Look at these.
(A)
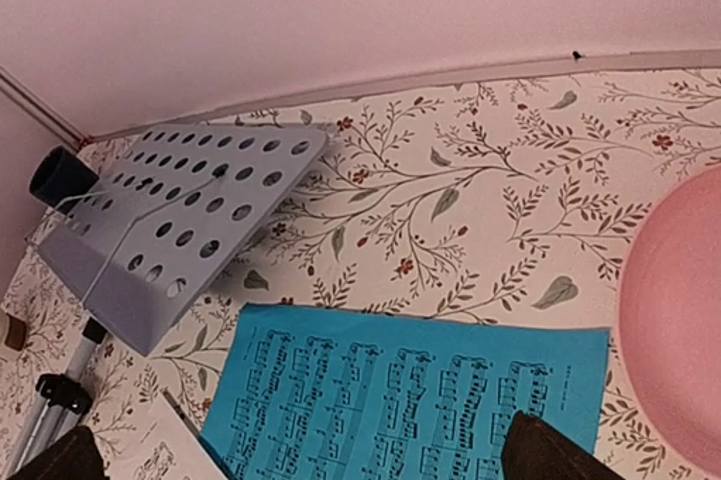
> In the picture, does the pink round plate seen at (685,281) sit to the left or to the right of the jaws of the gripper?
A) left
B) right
B)
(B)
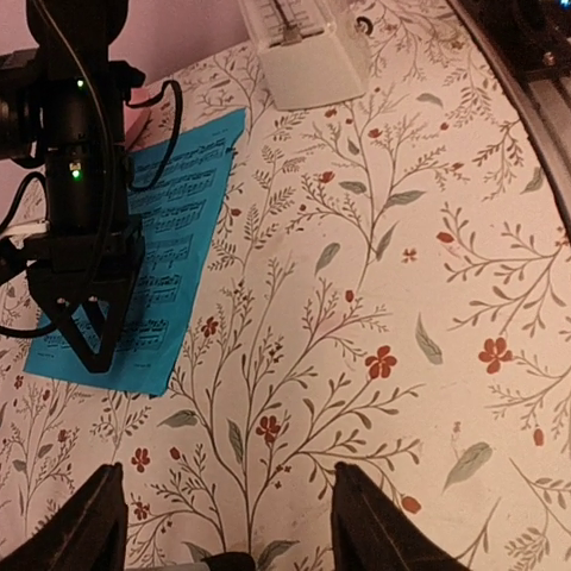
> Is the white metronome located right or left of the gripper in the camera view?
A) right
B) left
A)
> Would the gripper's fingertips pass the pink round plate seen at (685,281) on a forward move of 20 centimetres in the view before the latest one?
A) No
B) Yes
B)
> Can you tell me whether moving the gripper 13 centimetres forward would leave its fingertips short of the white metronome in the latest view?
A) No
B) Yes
B)
